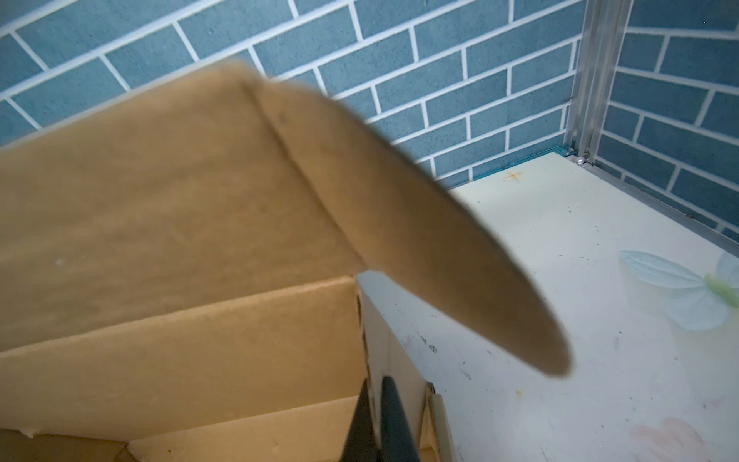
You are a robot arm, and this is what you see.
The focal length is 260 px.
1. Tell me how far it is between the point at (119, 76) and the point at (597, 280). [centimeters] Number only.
56.1
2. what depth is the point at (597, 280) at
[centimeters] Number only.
25.7
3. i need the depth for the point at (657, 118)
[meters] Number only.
0.326
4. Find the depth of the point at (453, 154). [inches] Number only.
16.9
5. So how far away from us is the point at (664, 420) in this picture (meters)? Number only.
0.177
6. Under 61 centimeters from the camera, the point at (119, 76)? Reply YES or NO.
YES.
